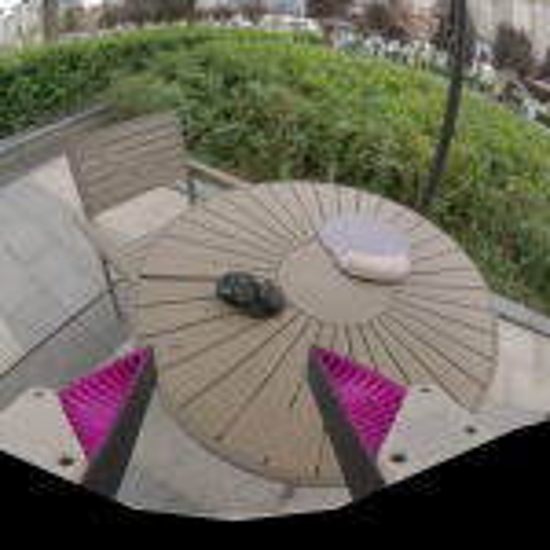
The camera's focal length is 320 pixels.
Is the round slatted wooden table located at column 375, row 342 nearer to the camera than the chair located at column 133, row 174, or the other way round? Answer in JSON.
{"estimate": "round slatted wooden table"}
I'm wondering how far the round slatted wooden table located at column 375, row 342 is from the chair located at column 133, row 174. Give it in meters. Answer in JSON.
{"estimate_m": 1.0}
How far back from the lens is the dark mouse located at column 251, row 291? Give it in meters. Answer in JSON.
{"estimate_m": 0.6}
